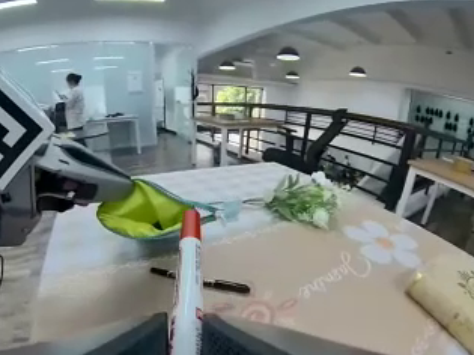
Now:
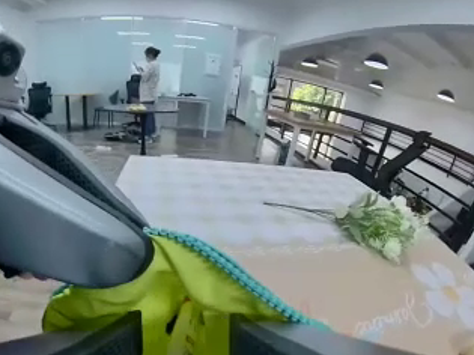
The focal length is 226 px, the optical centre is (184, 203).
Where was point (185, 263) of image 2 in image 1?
moved
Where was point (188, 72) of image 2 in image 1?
[112, 93]
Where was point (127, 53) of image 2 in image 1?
[48, 82]
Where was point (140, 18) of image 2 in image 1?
[56, 46]
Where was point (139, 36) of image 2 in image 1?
[58, 64]
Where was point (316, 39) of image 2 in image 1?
[230, 43]
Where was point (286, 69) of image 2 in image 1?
[206, 76]
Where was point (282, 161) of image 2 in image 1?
[217, 162]
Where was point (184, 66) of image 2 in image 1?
[107, 88]
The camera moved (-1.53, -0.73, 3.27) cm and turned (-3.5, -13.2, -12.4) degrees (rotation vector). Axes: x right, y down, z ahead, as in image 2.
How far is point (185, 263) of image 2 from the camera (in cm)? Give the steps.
In image 1: it moved, so can't triangulate
Depth by eye ≈ 8.3 cm
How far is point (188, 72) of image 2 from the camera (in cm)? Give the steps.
In image 1: (112, 93)
Lens distortion: too large to triangulate
Depth by eye ≈ 451.8 cm
